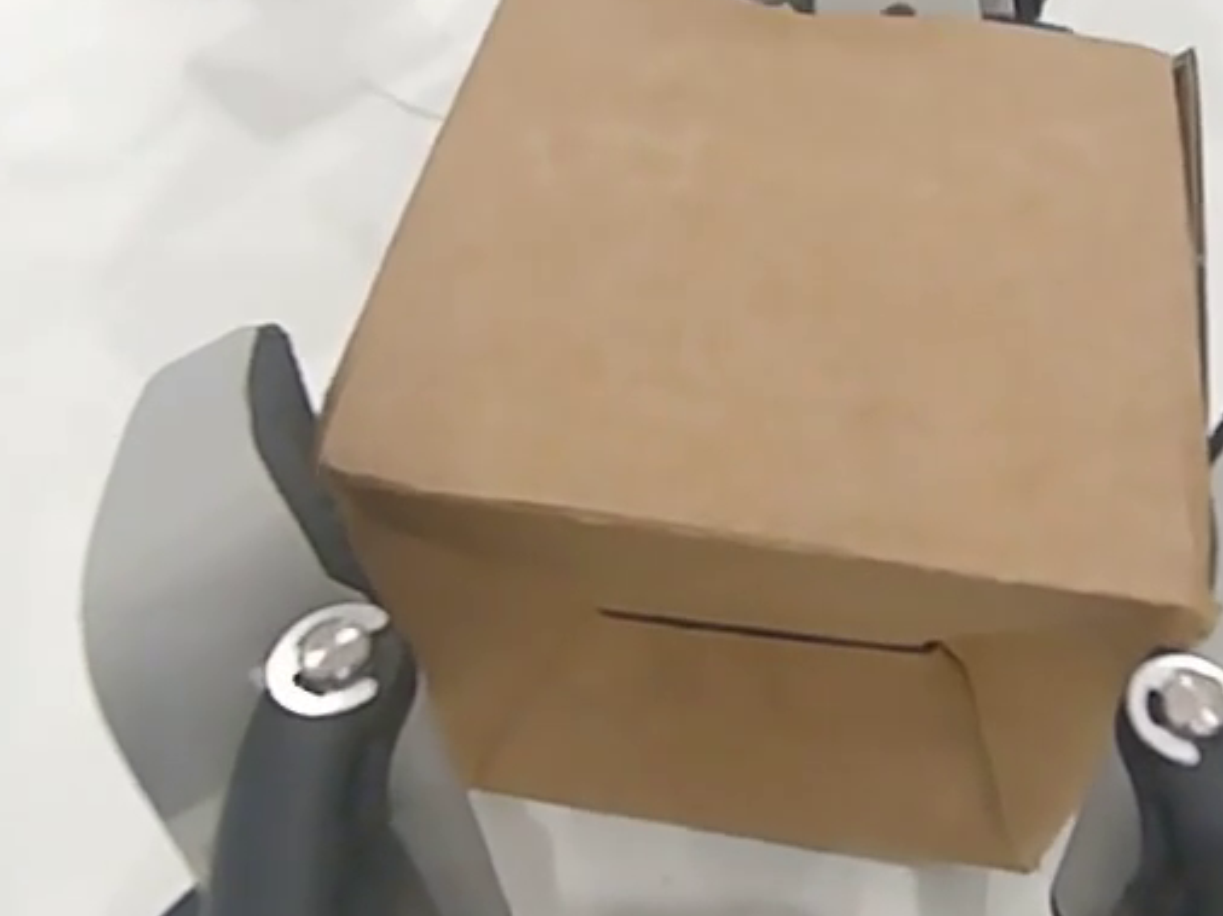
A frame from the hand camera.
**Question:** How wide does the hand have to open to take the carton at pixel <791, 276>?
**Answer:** About 3.1 inches

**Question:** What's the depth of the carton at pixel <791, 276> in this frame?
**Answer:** About 4.5 inches

